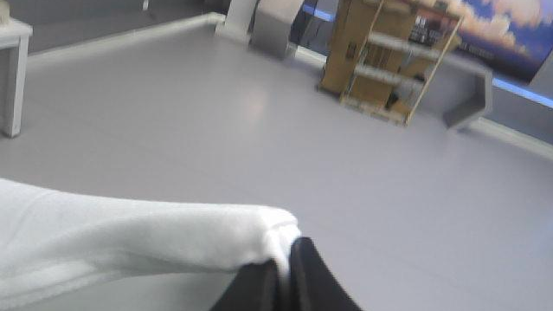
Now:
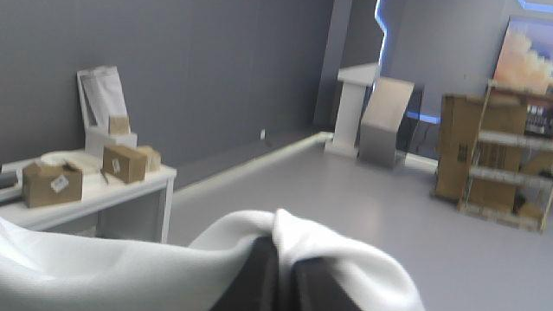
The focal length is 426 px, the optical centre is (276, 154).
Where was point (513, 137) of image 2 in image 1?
[399, 41]
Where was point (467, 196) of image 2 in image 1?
[349, 90]
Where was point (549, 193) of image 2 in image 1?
[418, 94]
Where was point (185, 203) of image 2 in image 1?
[46, 69]
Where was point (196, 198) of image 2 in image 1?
[60, 67]
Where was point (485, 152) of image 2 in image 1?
[372, 52]
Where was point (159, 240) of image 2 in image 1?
[11, 113]
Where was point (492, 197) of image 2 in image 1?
[370, 97]
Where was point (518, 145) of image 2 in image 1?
[402, 49]
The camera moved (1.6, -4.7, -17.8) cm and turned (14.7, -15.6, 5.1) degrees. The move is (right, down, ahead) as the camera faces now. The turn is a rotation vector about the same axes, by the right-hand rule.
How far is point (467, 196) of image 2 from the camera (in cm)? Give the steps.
Match in image 1: (349, 90)
Lens distortion: small
Corrected for the turn = (349, 90) rotated by (-14.7, 15.6, -5.1) degrees = (475, 187)
Parallax in y = 187 − 196 = -9 px, too small to triangulate
Depth ≈ 428.6 cm
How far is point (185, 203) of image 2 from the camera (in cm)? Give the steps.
Match in image 1: (46, 69)
Lens distortion: small
Corrected for the turn = (46, 69) rotated by (-14.7, 15.6, -5.1) degrees = (180, 196)
Parallax in y = 196 − 203 = -7 px, too small to triangulate
Depth ≈ 340.4 cm
